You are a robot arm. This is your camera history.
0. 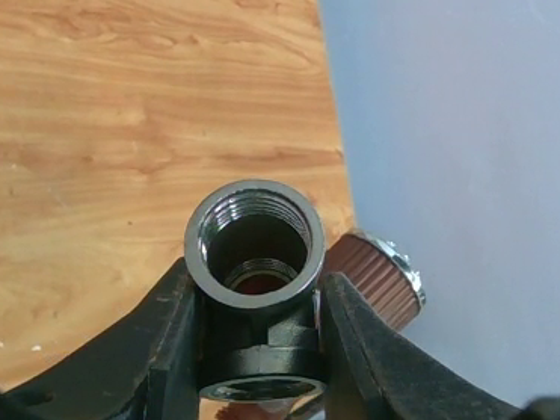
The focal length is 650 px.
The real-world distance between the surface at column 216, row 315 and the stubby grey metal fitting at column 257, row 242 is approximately 2.1 cm.
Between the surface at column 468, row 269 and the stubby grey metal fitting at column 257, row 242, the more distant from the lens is the surface at column 468, row 269.
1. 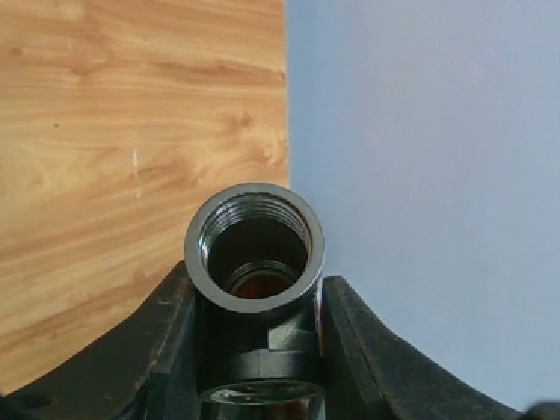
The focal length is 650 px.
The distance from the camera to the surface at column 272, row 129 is 77.6 cm.
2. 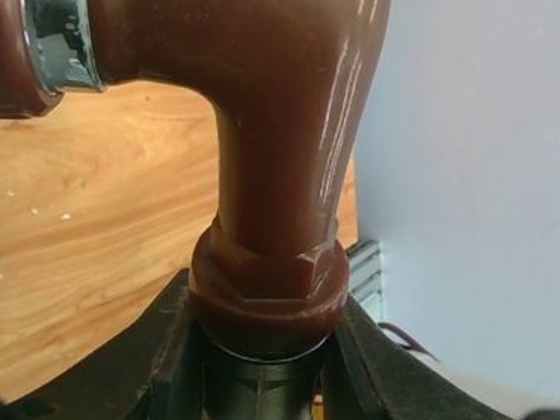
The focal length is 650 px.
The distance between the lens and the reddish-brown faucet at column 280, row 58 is 7.9 cm.
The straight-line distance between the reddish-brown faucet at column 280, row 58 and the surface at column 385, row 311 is 90.9 cm.
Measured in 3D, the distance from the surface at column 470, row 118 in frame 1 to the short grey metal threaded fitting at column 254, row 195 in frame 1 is 70.6 cm.
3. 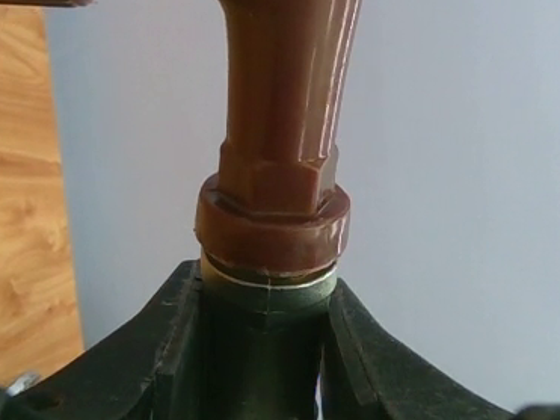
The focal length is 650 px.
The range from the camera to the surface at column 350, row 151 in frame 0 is 90.6 cm.
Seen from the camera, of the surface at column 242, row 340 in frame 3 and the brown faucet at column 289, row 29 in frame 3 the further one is the surface at column 242, row 340 in frame 3.
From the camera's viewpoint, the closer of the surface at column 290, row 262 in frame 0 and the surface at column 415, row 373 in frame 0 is the surface at column 415, row 373 in frame 0.
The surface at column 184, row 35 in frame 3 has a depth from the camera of 89.0 cm.
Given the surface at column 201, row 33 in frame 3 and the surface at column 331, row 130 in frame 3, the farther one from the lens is the surface at column 201, row 33 in frame 3.
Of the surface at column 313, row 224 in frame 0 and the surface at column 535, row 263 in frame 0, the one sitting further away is the surface at column 535, row 263 in frame 0.
